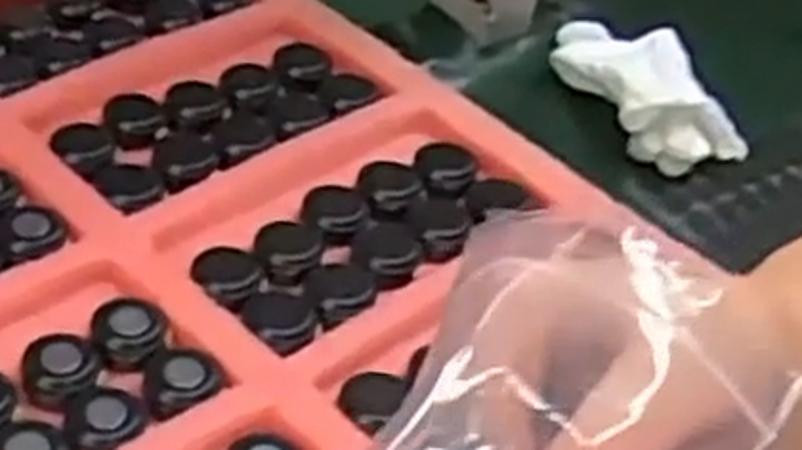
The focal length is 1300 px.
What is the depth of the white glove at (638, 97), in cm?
65.0
